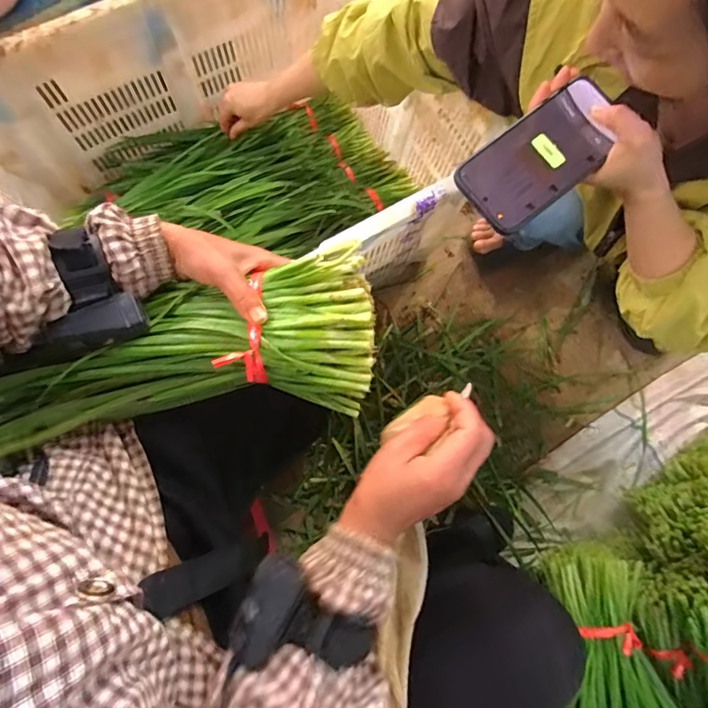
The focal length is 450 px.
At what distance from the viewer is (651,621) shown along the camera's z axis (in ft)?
1.923

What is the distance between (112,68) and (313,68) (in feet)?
0.987

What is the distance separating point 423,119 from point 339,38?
0.694 feet

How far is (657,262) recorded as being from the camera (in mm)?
470

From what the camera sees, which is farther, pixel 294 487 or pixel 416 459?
pixel 294 487

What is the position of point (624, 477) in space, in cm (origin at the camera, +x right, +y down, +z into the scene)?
(50.5, 23.0, 84.0)

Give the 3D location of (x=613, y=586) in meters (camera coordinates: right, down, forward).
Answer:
(0.334, 0.299, 0.580)

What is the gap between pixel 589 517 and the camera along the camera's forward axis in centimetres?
82.1

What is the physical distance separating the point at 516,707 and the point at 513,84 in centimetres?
61.7

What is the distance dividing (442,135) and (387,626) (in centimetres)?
69.2

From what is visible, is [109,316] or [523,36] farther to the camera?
[523,36]

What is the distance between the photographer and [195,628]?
0.348 metres

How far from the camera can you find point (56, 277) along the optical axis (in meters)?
0.342

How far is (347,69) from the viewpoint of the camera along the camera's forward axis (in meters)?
0.590

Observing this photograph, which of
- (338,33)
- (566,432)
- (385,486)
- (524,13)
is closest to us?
(385,486)

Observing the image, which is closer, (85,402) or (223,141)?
(85,402)

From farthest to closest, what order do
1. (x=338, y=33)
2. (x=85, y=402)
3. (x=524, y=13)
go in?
(x=338, y=33)
(x=524, y=13)
(x=85, y=402)

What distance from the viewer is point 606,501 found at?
83.4cm

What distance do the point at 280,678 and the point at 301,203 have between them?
63.0 cm

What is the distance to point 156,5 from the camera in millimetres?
623

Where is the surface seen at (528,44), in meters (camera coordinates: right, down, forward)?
(0.185, -0.328, 0.476)

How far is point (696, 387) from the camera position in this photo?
0.871 metres

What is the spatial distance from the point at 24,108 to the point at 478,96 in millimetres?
634
